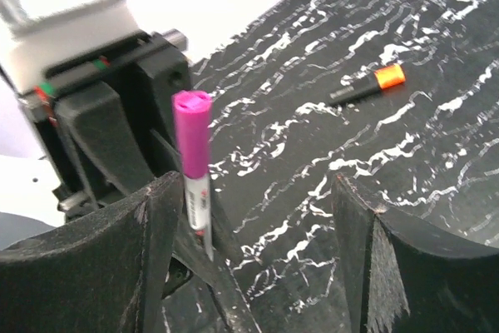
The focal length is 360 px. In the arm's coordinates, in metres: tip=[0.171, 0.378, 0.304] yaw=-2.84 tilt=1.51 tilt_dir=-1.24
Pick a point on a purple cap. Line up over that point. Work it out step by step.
Purple cap: at (191, 101)
Where the gripper would land: (255, 179)
Error right in the picture ~ -0.006 m
Error up in the picture ~ 0.008 m
Picture right, in the arm's axes = (cos(yaw), sin(yaw)) = (cos(-2.84), sin(-2.84)) = (-0.955, -0.297)
Picture up, in the arm's axes = (-sin(yaw), cos(yaw)) = (0.297, -0.955)
Move = error right * picture right + error up * picture up = -0.006 * (-0.955, -0.297) + 0.008 * (0.297, -0.955) = (0.008, -0.006) m
New position = tip + move = (0.171, 0.378) + (0.008, -0.006) = (0.179, 0.372) m
Length of the move = sqrt(0.008**2 + (-0.006)**2) = 0.010 m
Lined up to begin with (within 0.02 m)? 0.010 < 0.02, so yes
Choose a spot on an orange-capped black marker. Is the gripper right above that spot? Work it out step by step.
Orange-capped black marker: at (389, 77)
Where the gripper would land: (255, 179)
Error right in the picture ~ 0.080 m
Error up in the picture ~ 0.278 m
Picture right, in the arm's axes = (cos(yaw), sin(yaw)) = (cos(-2.84), sin(-2.84)) = (-0.955, -0.297)
Picture up, in the arm's axes = (-sin(yaw), cos(yaw)) = (0.297, -0.955)
Move = error right * picture right + error up * picture up = 0.080 * (-0.955, -0.297) + 0.278 * (0.297, -0.955) = (0.006, -0.289) m
New position = tip + move = (0.171, 0.378) + (0.006, -0.289) = (0.177, 0.089) m
Length of the move = sqrt(0.006**2 + (-0.289)**2) = 0.289 m
Lined up (within 0.02 m)? 0.289 >= 0.02, so no
